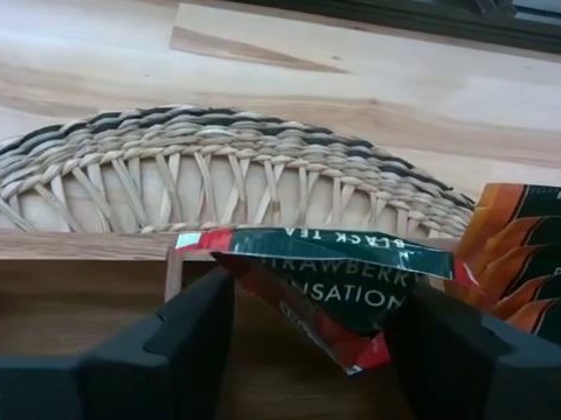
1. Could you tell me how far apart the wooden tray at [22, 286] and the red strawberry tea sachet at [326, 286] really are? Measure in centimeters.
around 9.9cm
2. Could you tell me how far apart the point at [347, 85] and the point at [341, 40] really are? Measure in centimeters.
around 3.8cm
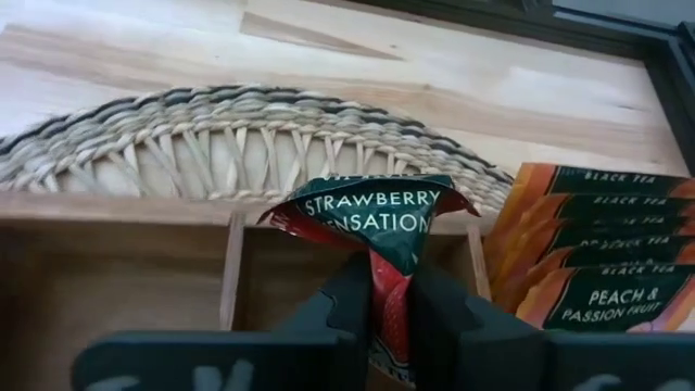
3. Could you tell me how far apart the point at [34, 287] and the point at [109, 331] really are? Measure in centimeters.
around 3.4cm
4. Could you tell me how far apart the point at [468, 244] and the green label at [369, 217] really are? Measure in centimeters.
around 4.9cm
